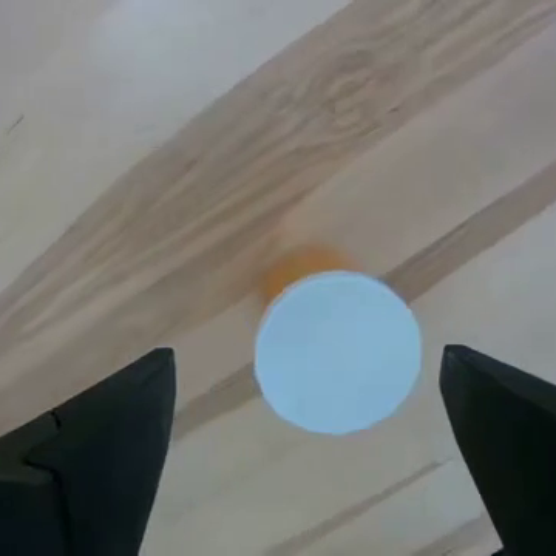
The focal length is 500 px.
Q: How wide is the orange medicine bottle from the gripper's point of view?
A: 1.7 in
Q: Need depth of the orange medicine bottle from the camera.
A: 5.1 in
